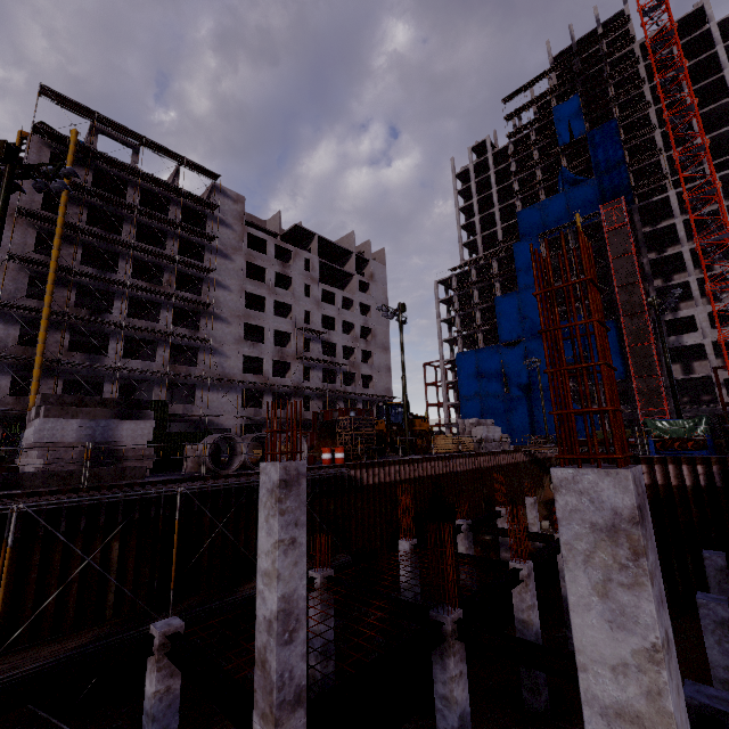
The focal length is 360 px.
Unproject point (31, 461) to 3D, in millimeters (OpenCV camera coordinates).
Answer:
(-13075, 3822, 14305)

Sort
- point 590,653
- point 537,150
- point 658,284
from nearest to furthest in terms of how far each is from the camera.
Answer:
point 590,653 → point 658,284 → point 537,150

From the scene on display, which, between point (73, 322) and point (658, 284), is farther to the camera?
point (658, 284)

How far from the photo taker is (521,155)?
2635 inches

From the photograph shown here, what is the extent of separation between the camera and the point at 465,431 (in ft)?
115

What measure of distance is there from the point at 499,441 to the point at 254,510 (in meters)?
26.1

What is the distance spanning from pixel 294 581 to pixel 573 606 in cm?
452

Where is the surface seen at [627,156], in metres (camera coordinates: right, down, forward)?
(39.48, -31.26, 54.81)

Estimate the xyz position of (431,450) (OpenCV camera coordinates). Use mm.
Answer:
(5747, 7417, 31438)

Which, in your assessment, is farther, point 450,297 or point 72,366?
point 450,297

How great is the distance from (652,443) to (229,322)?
39469 millimetres

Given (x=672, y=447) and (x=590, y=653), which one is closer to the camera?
(x=590, y=653)

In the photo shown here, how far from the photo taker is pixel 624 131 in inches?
2254

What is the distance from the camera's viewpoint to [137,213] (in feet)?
120

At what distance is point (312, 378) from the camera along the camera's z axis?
49.8 metres

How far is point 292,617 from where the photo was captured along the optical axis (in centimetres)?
598

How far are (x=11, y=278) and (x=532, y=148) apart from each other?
73678mm

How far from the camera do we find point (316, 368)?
5059 centimetres

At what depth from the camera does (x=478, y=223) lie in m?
70.9

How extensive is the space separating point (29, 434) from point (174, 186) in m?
33.2

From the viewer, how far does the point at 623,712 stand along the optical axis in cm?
277

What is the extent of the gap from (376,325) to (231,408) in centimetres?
2936

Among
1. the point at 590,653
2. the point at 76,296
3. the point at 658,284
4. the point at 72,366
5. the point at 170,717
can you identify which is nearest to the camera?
the point at 590,653
